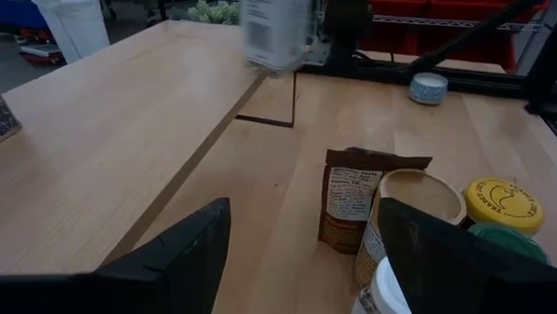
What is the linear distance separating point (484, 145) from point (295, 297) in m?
0.382

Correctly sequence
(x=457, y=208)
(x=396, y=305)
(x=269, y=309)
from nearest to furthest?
(x=396, y=305) < (x=457, y=208) < (x=269, y=309)

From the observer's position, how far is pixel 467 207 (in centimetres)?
21.7

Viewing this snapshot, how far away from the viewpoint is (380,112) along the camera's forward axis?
1.742 feet

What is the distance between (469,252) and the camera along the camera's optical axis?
0.216 ft

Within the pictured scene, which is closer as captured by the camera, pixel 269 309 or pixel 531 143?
pixel 269 309

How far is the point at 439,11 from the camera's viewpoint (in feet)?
5.824

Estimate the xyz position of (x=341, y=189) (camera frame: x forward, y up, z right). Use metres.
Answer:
(0.258, -0.028, 0.054)

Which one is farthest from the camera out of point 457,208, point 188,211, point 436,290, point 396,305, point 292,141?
point 292,141

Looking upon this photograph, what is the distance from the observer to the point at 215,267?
8.8cm

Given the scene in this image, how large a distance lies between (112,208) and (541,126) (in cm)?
63.9

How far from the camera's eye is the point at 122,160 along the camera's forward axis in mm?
184

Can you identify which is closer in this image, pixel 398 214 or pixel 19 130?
pixel 398 214

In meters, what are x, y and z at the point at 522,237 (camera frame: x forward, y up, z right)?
(0.190, -0.051, 0.156)

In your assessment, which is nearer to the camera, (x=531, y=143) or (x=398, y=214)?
(x=398, y=214)

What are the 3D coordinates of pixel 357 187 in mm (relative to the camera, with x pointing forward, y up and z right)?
(254, -26, 67)

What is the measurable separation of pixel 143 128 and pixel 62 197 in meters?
0.071

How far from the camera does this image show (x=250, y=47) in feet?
0.868

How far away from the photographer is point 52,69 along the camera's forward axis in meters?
2.656

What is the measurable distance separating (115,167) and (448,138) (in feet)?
1.535

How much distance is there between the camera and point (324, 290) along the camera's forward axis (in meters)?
0.274

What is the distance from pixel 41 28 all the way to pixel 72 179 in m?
3.307

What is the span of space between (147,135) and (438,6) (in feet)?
6.745
